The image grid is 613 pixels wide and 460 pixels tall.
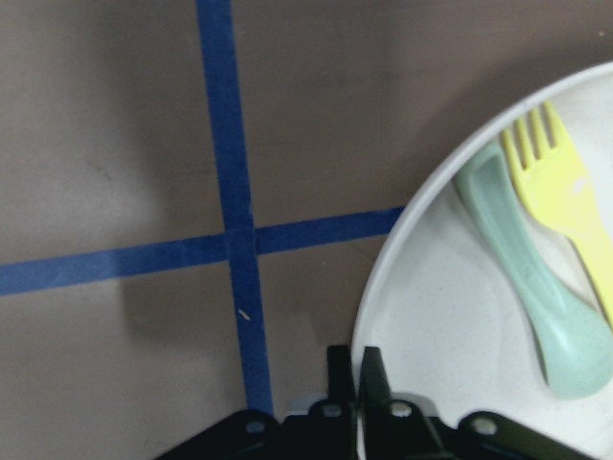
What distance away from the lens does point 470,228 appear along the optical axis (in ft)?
0.595

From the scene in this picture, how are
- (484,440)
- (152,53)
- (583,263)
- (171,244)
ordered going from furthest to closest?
(583,263) → (171,244) → (152,53) → (484,440)

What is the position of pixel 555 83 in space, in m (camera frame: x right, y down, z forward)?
(0.101, -0.060, 0.180)

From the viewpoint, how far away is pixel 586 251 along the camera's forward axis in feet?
0.618

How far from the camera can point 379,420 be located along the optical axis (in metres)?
0.107

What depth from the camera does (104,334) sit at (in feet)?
0.546

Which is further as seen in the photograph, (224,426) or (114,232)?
(114,232)

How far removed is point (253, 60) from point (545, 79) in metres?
0.117

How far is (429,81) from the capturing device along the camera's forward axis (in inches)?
6.57

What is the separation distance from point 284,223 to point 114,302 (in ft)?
0.222

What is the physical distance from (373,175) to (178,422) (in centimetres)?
12.8

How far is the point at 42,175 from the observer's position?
5.72 inches

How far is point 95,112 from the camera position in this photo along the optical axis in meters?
0.143

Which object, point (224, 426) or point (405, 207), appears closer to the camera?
point (224, 426)

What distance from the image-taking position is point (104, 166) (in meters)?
0.149

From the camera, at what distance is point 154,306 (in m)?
0.168

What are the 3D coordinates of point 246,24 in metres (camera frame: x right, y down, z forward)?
(-0.019, -0.067, 0.146)

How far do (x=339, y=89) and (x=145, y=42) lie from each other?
6.5 centimetres

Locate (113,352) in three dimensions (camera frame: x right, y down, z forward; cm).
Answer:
(-7.2, 4.6, 16.9)

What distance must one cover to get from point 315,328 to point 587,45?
0.160 meters

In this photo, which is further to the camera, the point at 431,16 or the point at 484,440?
the point at 431,16

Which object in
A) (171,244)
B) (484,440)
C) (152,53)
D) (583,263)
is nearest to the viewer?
(484,440)

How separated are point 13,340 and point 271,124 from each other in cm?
11.8
